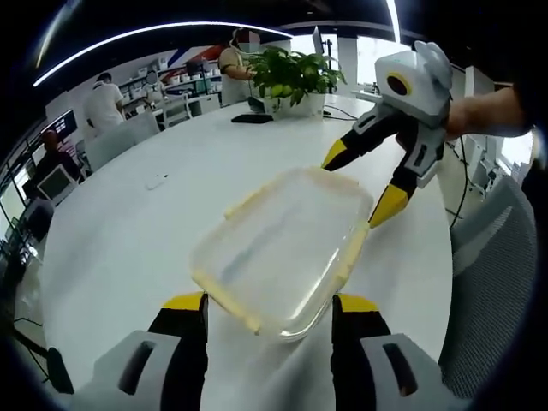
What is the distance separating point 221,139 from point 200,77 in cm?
455.3

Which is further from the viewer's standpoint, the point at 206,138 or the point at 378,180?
the point at 206,138

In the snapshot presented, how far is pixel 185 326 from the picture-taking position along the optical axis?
0.065m

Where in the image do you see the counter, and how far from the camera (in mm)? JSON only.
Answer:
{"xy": [128, 231], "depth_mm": 249}

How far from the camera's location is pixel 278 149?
0.429m

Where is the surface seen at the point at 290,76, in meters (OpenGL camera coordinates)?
(0.073, 0.511, -0.546)

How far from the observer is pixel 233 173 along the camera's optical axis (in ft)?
1.161

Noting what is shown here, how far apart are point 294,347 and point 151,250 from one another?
8.88 inches

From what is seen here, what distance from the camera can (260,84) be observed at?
2.050 ft

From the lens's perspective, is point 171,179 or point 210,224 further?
point 171,179

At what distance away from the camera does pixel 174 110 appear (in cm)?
235.2

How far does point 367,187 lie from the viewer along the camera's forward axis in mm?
302

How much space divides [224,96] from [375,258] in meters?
1.668

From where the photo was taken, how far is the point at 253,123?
0.635m

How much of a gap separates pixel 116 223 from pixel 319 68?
0.785m

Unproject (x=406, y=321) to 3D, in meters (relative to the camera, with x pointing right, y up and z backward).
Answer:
(0.146, -0.119, -0.128)

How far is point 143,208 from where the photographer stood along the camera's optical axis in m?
0.292

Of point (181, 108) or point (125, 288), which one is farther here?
point (181, 108)
